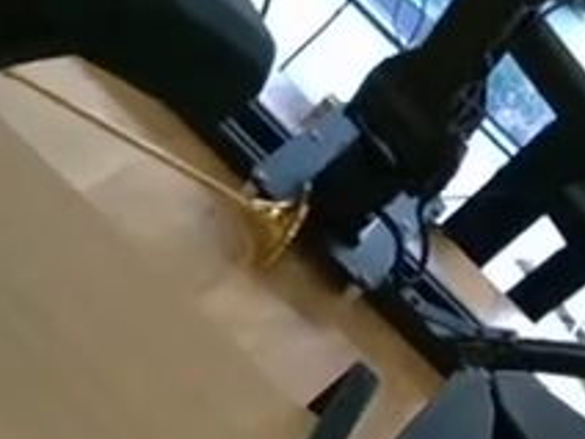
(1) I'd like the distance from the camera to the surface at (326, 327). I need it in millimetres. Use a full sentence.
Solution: From where the picture was taken, the surface at (326, 327) is about 634 millimetres away.
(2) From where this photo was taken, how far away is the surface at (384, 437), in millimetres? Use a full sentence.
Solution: From where the picture was taken, the surface at (384, 437) is about 595 millimetres away.
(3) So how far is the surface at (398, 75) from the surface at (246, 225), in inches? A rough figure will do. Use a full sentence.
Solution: In the real scene, the surface at (398, 75) and the surface at (246, 225) are separated by 6 inches, point to point.
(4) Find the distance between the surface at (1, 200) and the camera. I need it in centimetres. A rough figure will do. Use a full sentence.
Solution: The estimated depth of the surface at (1, 200) from the camera is 32 centimetres.
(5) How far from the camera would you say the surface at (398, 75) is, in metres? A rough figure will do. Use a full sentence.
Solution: In camera coordinates, the surface at (398, 75) has a depth of 0.60 metres.
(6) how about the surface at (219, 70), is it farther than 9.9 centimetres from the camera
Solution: Yes
